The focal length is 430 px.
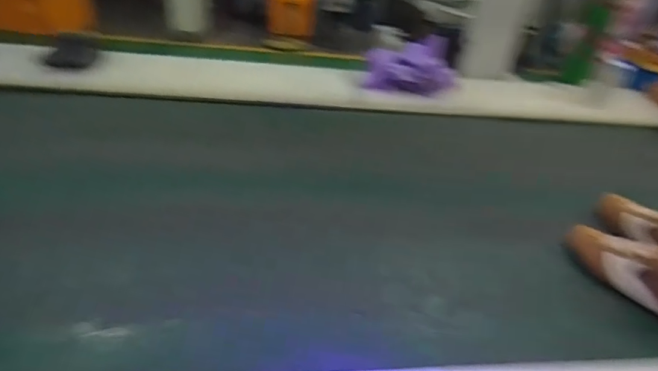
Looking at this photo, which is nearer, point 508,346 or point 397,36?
point 508,346

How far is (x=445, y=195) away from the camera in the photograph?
0.862 m

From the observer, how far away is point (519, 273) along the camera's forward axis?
2.440 feet

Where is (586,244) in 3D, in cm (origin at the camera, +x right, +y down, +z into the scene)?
(46.5, 10.5, 76.1)

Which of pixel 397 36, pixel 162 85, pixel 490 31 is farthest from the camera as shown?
pixel 397 36

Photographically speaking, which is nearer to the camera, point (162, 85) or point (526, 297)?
point (526, 297)

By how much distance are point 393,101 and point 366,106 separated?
8.7cm

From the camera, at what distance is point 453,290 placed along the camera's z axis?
785mm

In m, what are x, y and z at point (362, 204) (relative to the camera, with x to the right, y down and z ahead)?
(0.071, 0.041, 0.909)

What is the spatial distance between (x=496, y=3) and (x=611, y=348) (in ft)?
3.700

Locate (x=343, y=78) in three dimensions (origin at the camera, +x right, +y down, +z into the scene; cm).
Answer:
(4.7, -32.8, 133.9)

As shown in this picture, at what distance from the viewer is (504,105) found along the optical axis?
4.287 feet

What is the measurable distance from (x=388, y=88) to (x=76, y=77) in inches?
34.62

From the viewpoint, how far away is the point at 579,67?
186.0cm

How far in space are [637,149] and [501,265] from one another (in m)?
0.719

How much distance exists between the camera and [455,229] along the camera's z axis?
0.831m

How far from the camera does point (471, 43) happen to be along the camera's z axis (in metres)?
1.505

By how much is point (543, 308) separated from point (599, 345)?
9.2cm

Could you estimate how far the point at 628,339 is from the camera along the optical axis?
0.639 m

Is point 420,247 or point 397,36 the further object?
point 397,36

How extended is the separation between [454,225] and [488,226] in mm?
64

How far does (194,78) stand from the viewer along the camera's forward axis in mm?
1320

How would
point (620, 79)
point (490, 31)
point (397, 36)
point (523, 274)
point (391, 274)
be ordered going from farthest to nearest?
point (397, 36), point (620, 79), point (490, 31), point (391, 274), point (523, 274)
